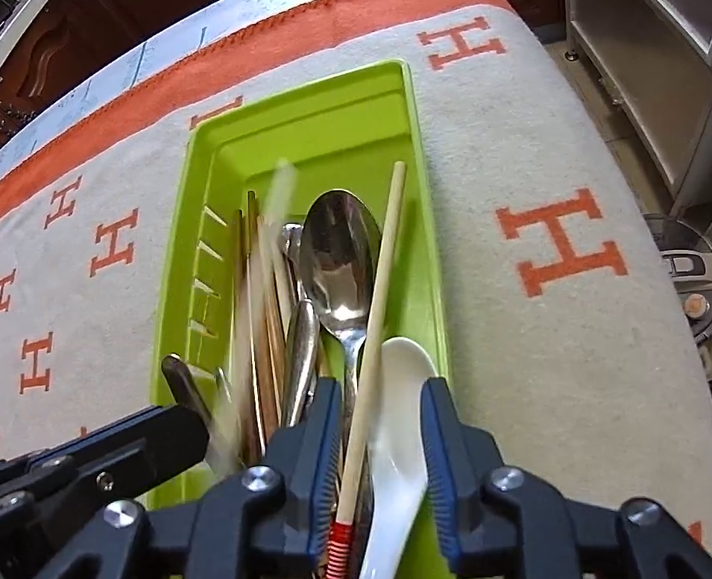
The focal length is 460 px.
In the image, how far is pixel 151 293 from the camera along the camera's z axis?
0.253 m

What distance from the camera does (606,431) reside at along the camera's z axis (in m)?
0.146

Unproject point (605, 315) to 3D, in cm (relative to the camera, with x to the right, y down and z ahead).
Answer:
(9.9, 1.1, 16.2)

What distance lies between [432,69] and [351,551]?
0.824ft

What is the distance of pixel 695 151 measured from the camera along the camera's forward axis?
0.554 meters

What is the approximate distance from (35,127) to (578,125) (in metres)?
0.620

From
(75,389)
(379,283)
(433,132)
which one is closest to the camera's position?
(379,283)

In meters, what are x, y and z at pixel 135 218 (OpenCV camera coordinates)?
(-0.153, -0.048, 0.287)

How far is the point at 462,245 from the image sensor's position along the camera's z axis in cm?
19.7

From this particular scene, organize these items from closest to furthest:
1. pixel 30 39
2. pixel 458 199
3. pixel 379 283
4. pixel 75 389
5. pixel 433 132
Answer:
pixel 379 283 → pixel 458 199 → pixel 433 132 → pixel 75 389 → pixel 30 39

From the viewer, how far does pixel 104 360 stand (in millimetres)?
249

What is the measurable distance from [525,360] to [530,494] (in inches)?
4.02

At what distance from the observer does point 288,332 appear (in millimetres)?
199

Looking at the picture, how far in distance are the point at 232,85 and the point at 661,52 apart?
705mm

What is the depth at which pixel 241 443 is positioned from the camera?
0.601 feet

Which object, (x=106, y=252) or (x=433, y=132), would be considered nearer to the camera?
(x=433, y=132)

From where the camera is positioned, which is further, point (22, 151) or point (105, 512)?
point (22, 151)

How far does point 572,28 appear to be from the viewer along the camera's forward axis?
89.8 centimetres

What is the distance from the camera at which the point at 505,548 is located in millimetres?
64

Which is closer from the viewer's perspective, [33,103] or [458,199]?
[458,199]

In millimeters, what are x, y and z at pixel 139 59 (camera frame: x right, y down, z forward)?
(-240, -247, 410)

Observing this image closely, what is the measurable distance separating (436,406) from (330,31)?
28.9 centimetres

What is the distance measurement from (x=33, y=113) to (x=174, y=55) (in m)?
0.525
